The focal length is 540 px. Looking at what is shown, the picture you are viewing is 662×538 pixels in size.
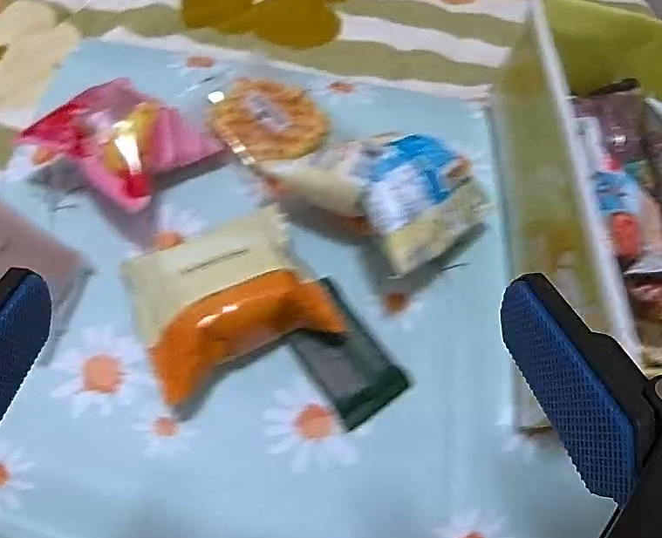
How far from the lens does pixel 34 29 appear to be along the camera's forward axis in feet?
2.110

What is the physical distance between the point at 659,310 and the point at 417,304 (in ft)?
0.536

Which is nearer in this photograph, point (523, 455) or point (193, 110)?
point (523, 455)

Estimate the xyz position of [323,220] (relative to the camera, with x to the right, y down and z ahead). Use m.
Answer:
(-0.006, -0.036, 0.390)

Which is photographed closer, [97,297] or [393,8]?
[97,297]

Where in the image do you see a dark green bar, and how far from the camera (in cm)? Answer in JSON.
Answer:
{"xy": [353, 368], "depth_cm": 33.9}

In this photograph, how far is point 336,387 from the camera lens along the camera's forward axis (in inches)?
13.09

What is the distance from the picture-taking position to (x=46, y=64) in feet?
2.039

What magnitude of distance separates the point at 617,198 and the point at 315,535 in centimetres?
28.3

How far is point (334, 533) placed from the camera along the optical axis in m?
0.291

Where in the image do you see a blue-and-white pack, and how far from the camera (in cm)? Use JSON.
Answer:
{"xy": [412, 200], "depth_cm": 32.3}

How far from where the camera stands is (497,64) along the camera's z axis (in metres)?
0.788

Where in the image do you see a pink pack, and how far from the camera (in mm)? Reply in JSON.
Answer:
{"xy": [117, 143], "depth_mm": 314}

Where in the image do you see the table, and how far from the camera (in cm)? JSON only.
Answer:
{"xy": [139, 504], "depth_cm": 27.9}

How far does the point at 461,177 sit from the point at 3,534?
36.9cm

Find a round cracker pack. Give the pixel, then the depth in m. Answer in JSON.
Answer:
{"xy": [270, 118], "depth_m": 0.393}

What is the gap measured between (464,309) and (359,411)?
4.15 inches

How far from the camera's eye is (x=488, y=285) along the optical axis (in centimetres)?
38.6

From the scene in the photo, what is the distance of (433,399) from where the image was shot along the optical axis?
1.120 feet

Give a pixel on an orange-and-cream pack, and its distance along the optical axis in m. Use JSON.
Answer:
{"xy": [225, 314], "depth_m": 0.286}

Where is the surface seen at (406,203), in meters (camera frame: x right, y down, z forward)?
(0.046, -0.038, 0.321)

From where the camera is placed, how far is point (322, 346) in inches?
13.43

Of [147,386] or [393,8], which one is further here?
[393,8]
